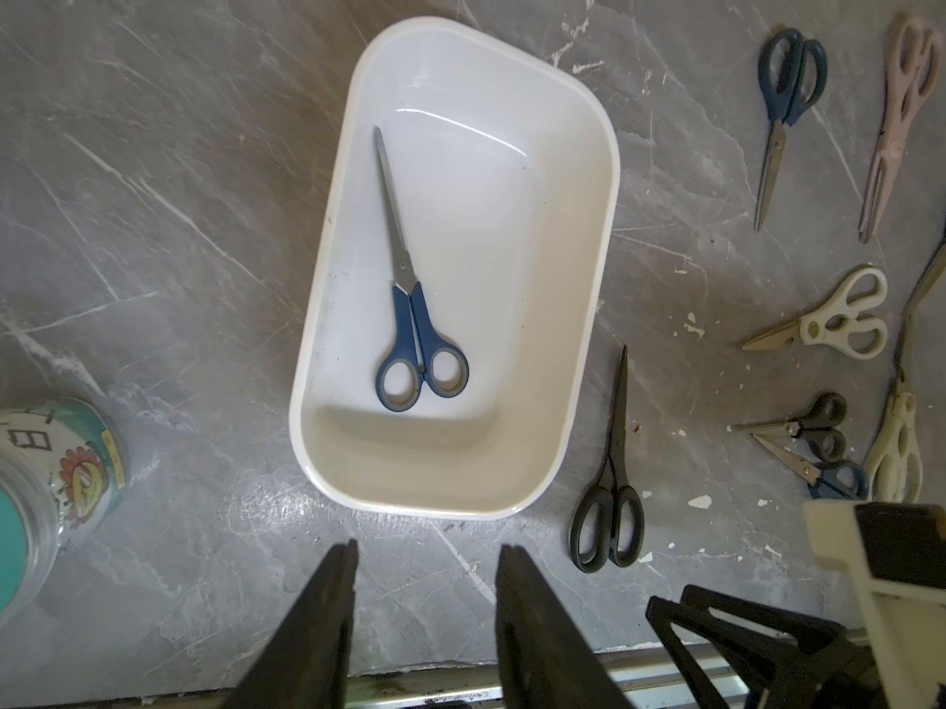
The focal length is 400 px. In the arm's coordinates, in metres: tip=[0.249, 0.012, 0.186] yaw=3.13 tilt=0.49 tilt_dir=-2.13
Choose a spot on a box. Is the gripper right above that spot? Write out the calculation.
Box: pixel (489, 284)
Going straight down, the gripper lands at: (350, 407)
Offset right in the picture ≈ 0.101 m
Offset up in the picture ≈ 0.079 m
Picture right, in the arm's axes = (cos(yaw), sin(yaw)) = (cos(3.13), sin(3.13)) = (-1.000, 0.012)
Picture up, in the arm's axes = (-sin(yaw), cos(yaw)) = (-0.012, -1.000)
Move = offset right × picture right + offset up × picture up = 0.101 × (-1.000, 0.012) + 0.079 × (-0.012, -1.000) = (-0.102, -0.078) m
Target = tip + move = (0.249, 0.012) + (-0.102, -0.078) = (0.147, -0.066) m
Length of the move = √((-0.102)² + (-0.078)²) = 0.128 m
Lined up (within 0.02 m)? 0.128 ≥ 0.02, so no
